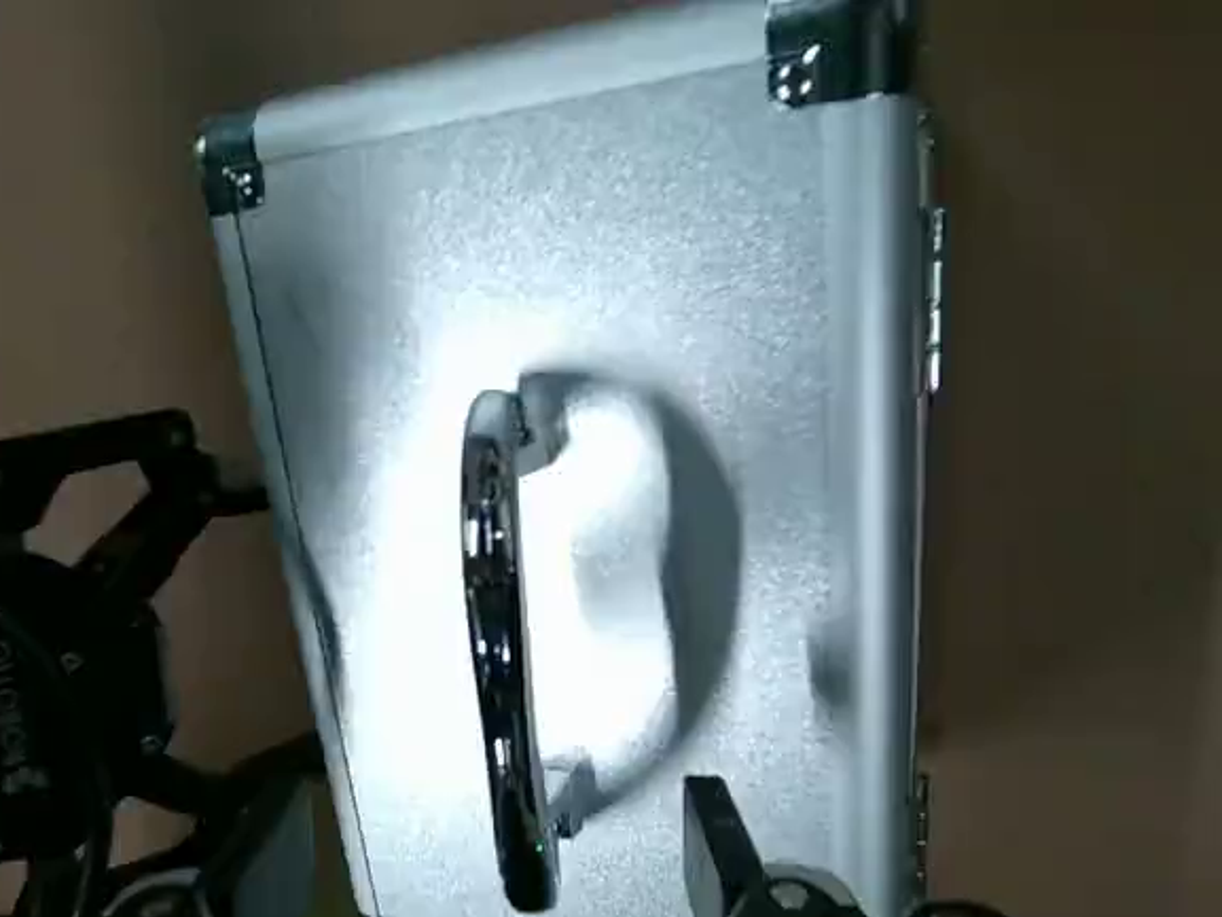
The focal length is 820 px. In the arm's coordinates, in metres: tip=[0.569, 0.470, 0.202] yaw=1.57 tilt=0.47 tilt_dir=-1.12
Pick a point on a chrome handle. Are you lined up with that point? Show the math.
Chrome handle: at (498, 659)
Where the gripper would land: (506, 793)
Gap right in the picture ≈ -0.001 m
Gap up in the picture ≈ 0.029 m
Picture right, in the arm's axes = (cos(yaw), sin(yaw)) = (cos(1.57), sin(1.57)) = (0.001, 1.000)
Picture up, in the arm's axes = (-sin(yaw), cos(yaw)) = (-1.000, 0.001)
Move = gap right · picture right + gap up · picture up = -0.001 · (0.001, 1.000) + 0.029 · (-1.000, 0.001) = (-0.029, -0.001) m
New position = tip + move = (0.569, 0.470) + (-0.029, -0.001) = (0.540, 0.469) m
Length of the move = √((-0.029)² + (-0.001)²) = 0.029 m
Lined up (within 0.02 m)? 0.029 ≥ 0.02, so no
